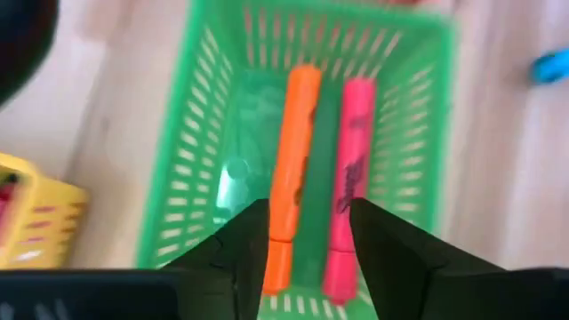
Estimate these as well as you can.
* **the orange marker at pixel (x=292, y=169) grip opening:** 17 mm
* **max dimension of the orange marker at pixel (x=292, y=169):** 124 mm
* **the orange marker at pixel (x=292, y=169)–the pink marker at pixel (x=349, y=178) distance:** 30 mm
